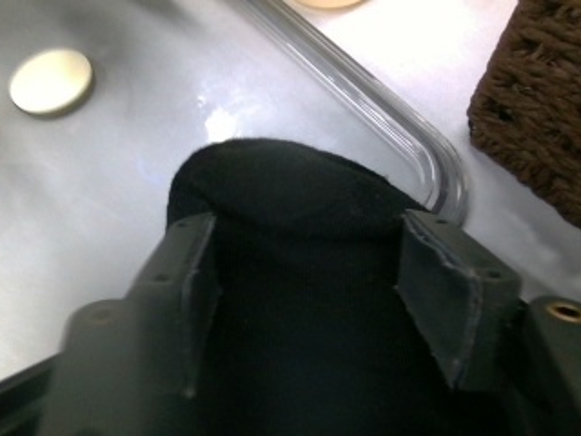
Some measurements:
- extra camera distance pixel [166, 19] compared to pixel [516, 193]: 0.047 meters
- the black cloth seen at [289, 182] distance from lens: 0.105 meters
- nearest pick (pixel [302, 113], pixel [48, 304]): pixel [48, 304]
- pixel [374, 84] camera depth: 0.157 meters
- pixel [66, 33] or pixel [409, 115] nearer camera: pixel [409, 115]
